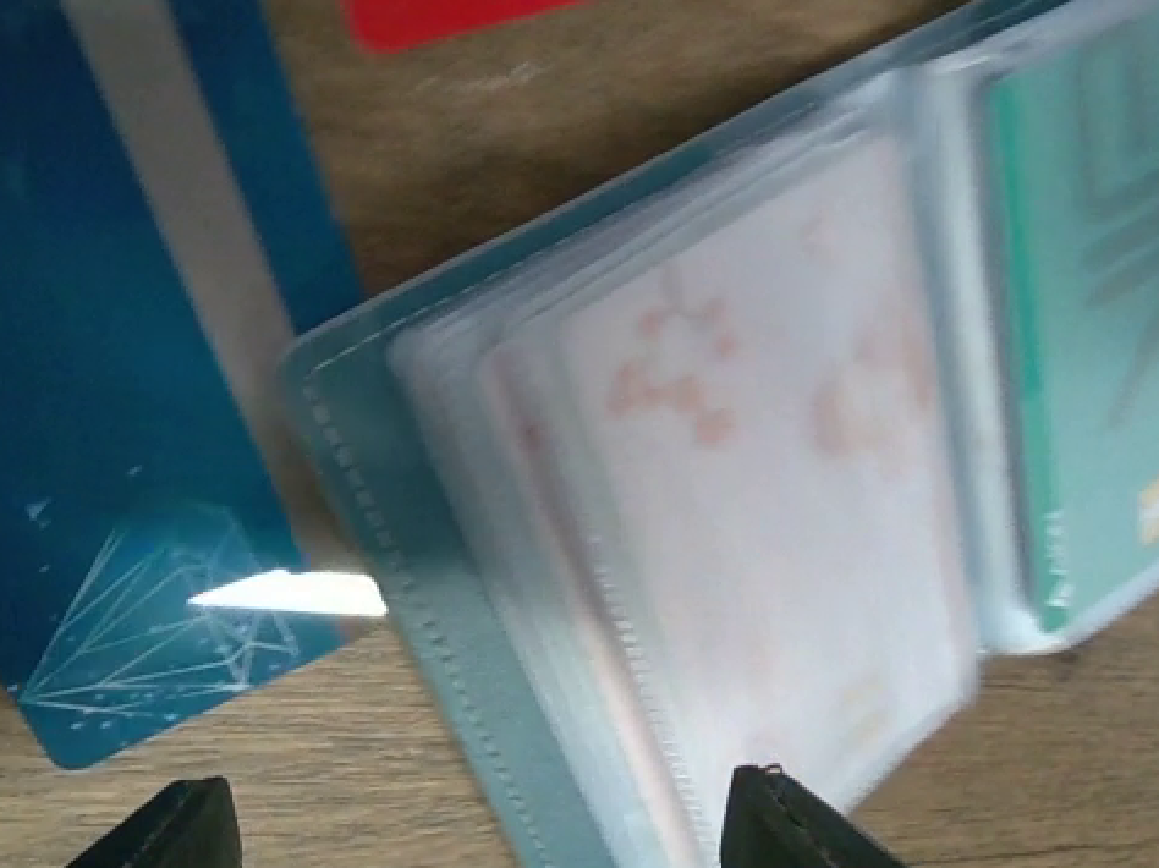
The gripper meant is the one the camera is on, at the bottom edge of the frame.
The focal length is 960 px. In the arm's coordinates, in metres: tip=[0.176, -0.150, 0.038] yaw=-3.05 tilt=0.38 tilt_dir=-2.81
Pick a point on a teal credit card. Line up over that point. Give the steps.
Teal credit card: at (1121, 125)
Where the gripper would land: (386, 663)
Offset right in the picture ≈ 0.097 m
Offset up in the picture ≈ 0.065 m
Picture right, in the arm's axes = (cos(yaw), sin(yaw)) = (cos(-3.05), sin(-3.05)) = (-0.996, -0.091)
Picture up, in the arm's axes = (-sin(yaw), cos(yaw)) = (0.091, -0.996)
Move = offset right × picture right + offset up × picture up = 0.097 × (-0.996, -0.091) + 0.065 × (0.091, -0.996) = (-0.091, -0.074) m
New position = tip + move = (0.176, -0.150) + (-0.091, -0.074) = (0.085, -0.224) m
Distance to move = √((-0.091)² + (-0.074)²) = 0.117 m
Already lined up (within 0.02 m)? 0.117 ≥ 0.02, so no
